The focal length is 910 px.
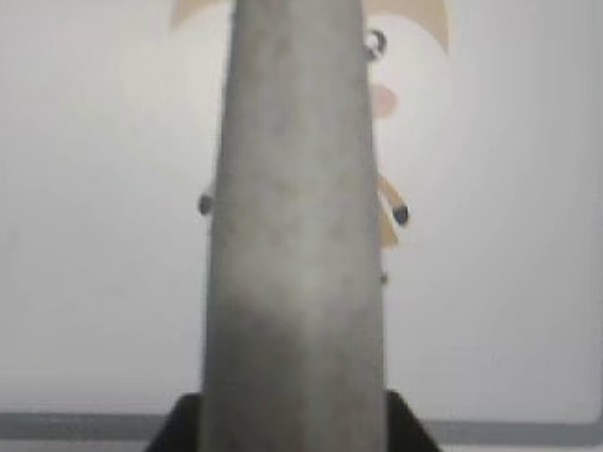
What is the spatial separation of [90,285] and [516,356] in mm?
138

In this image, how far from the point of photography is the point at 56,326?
11.11 inches

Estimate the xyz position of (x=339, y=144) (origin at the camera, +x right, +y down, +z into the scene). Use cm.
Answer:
(0.3, -0.7, 8.0)

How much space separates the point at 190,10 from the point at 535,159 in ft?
0.39

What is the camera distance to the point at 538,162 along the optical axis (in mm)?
297

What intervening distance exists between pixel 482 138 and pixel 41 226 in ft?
0.47

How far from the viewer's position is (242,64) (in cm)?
8.1

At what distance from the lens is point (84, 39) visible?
0.936 ft

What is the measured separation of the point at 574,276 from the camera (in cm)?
29.8

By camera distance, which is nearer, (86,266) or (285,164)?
(285,164)

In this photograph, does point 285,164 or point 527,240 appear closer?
point 285,164

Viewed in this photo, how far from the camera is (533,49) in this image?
0.30 meters

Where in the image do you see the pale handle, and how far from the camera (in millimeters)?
(287, 220), 77 millimeters

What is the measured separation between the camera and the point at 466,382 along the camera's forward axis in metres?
0.29

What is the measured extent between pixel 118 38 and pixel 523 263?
147 millimetres

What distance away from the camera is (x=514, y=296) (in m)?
0.29

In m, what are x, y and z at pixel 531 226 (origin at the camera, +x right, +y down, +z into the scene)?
(0.074, 0.000, 0.297)
